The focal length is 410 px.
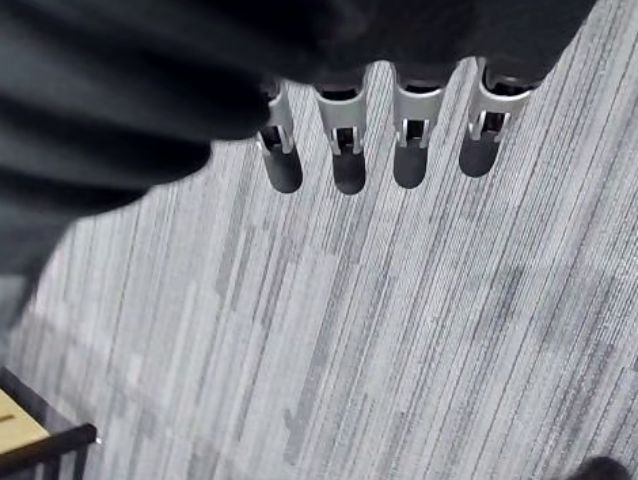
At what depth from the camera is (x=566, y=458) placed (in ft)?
1.740

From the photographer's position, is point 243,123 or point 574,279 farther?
point 574,279

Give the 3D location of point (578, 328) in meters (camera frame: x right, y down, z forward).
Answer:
(0.346, 0.117, 0.528)

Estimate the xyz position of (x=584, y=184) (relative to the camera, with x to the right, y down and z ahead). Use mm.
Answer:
(349, -73, 528)

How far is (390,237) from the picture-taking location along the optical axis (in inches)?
25.55

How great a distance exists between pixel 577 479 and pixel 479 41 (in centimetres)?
64.4

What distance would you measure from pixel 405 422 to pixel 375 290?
0.690 feet

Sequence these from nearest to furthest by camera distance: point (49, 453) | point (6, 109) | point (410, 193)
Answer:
point (6, 109) < point (410, 193) < point (49, 453)

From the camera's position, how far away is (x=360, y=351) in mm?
668

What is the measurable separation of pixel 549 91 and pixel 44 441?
1.149 meters

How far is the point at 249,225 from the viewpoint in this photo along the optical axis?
2.552 ft

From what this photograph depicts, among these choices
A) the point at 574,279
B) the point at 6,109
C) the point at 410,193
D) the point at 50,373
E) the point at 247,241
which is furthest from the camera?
the point at 50,373

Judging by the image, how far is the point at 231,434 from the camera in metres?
0.784

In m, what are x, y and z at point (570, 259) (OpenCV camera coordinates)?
(0.336, 0.025, 0.534)

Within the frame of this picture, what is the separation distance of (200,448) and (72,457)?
0.381 meters

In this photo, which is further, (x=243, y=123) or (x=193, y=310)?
(x=193, y=310)

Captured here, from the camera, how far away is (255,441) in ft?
2.493

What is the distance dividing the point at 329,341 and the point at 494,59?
65.1 cm

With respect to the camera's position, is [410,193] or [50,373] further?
[50,373]

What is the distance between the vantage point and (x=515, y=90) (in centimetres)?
9.6

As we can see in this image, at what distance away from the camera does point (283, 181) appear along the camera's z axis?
0.177 metres

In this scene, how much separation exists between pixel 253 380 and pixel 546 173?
1.961 ft

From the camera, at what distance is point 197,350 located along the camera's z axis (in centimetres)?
82.5
